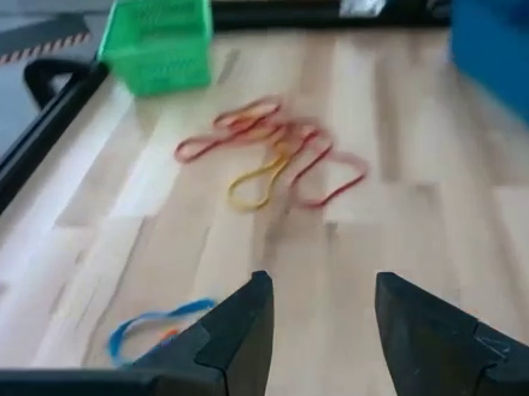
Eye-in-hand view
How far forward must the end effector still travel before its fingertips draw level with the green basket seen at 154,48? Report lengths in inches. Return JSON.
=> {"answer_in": 12.7}
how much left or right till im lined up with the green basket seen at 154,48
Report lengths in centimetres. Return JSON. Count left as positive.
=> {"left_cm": 14.6}
